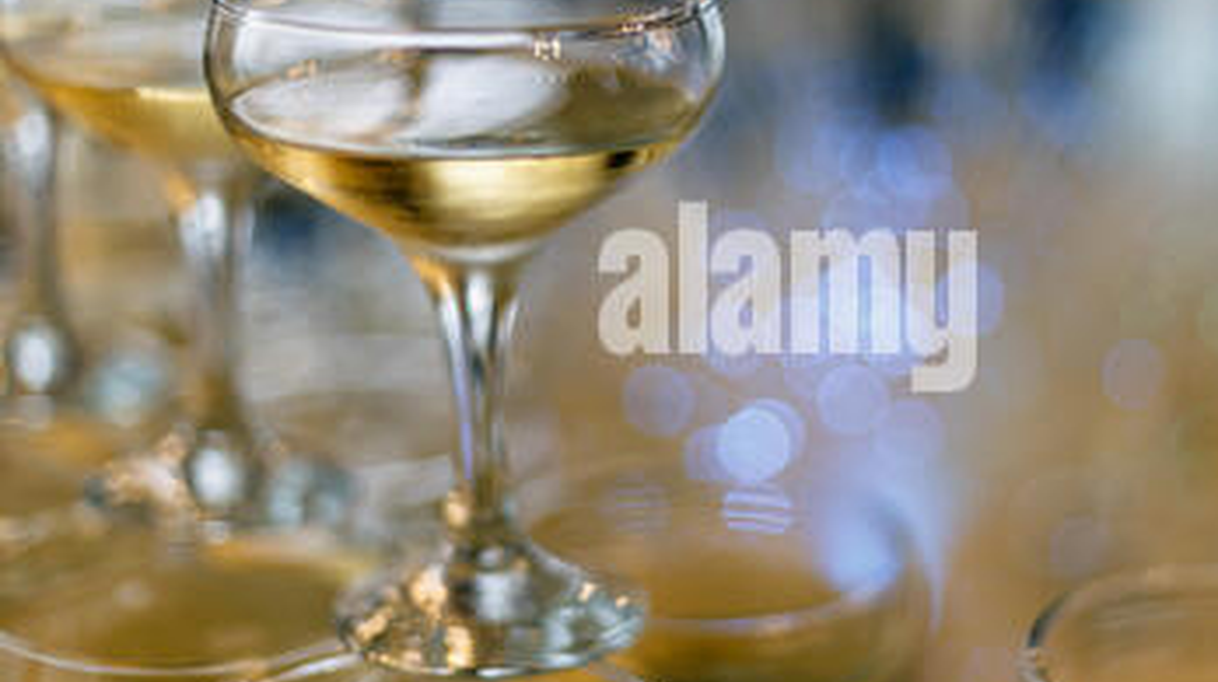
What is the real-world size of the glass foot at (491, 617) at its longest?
2.3 inches
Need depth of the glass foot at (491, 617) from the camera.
21.1 inches
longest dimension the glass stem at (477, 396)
2.3 inches
